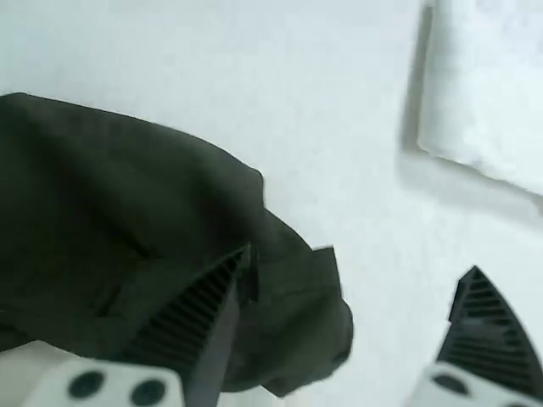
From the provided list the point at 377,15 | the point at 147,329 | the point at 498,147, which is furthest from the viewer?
the point at 377,15

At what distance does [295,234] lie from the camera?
0.719 feet

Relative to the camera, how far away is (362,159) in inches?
9.75

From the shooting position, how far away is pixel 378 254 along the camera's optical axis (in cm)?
23.3

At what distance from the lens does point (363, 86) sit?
10.28 inches

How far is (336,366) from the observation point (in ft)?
0.68

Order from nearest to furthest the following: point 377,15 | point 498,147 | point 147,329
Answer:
point 147,329, point 498,147, point 377,15

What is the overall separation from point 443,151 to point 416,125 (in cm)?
4.0

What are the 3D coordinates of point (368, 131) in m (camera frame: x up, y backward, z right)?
(0.048, -0.253, 0.058)

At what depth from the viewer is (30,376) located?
0.20 m

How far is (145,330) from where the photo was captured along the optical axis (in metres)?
0.09

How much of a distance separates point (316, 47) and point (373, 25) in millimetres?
46

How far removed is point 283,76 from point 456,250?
0.518 ft

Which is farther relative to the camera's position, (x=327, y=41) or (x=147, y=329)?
(x=327, y=41)

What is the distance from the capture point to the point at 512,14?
27.7 centimetres

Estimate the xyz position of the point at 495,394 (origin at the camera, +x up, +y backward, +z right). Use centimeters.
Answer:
(-3.5, -7.1, 4.0)

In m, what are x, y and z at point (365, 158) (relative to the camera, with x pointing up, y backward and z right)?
(0.029, -0.248, 0.055)

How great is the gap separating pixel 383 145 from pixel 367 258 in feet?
0.25

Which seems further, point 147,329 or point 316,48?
point 316,48

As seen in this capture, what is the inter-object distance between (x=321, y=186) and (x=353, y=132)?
4.4 cm

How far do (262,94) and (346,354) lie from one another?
168mm

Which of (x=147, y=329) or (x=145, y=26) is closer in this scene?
(x=147, y=329)

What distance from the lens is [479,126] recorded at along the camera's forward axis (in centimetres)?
22.7
